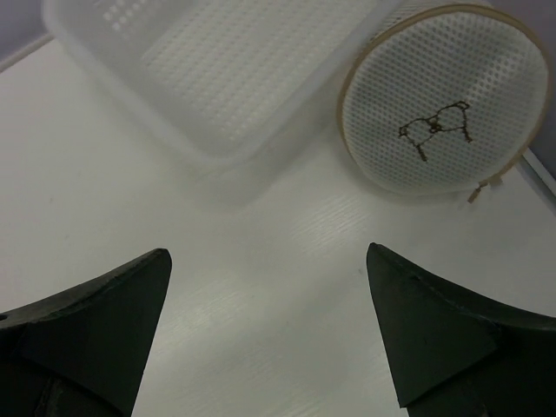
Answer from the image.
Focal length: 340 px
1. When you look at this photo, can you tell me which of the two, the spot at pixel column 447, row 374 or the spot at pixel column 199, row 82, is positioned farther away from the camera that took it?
the spot at pixel column 199, row 82
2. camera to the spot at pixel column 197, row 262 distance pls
37.1 cm
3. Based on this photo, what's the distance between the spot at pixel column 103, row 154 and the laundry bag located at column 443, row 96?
36.9 cm
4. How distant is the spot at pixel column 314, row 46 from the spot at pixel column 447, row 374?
39.6 cm
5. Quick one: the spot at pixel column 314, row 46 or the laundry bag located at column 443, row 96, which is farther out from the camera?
the spot at pixel column 314, row 46
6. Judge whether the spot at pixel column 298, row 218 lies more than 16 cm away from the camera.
yep
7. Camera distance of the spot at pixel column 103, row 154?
40.9 cm
